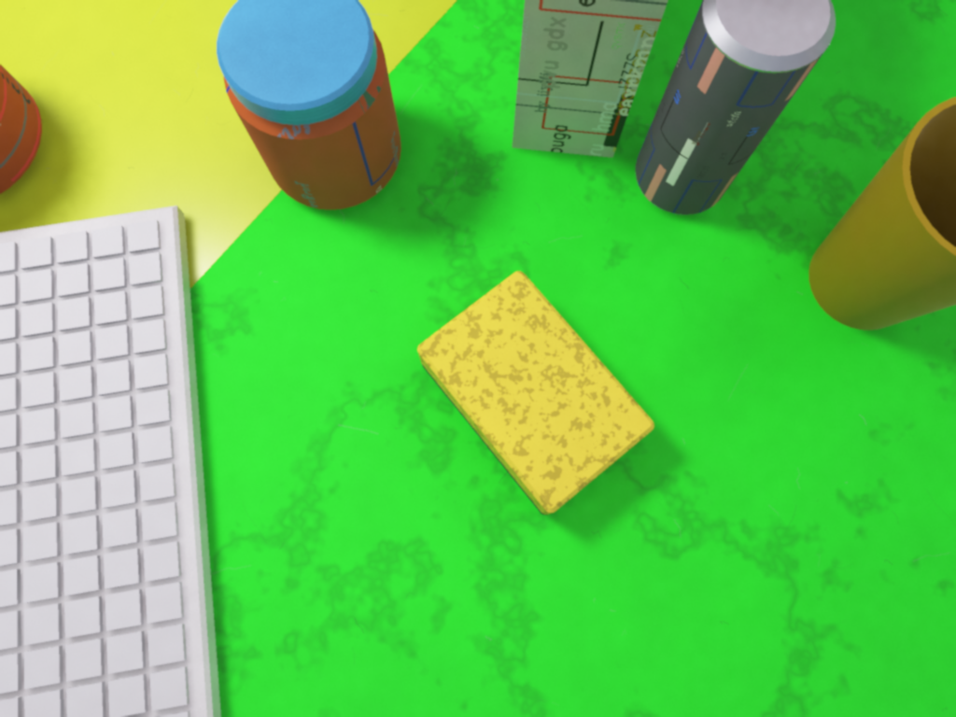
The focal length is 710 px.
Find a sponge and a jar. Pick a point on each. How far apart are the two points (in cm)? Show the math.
Sponge: at (533, 392), depth ≈ 34.5 cm
Jar: at (313, 96), depth ≈ 31.1 cm
Difference across the image ≈ 16.5 cm
Depth difference = 34.5 − 31.1 = 3.4 cm
Straight-line distance = √(difference across the image² + depth difference²) = √(16.5² + 3.4²) = 16.8 cm
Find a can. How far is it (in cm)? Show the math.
Position in the image: (727, 95)
Edges: (679, 58), (772, 124)
Size in pixels = √((772 − 679)² + (124 − 58)²) = 114 px
Physical size ≈ 5.1 cm
Depth = focal length × physical size ÷ size in pixels = 710 × 5.1 ÷ 114 = 31.8 cm
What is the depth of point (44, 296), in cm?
37.3
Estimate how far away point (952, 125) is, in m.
0.31
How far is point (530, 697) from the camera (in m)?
0.34
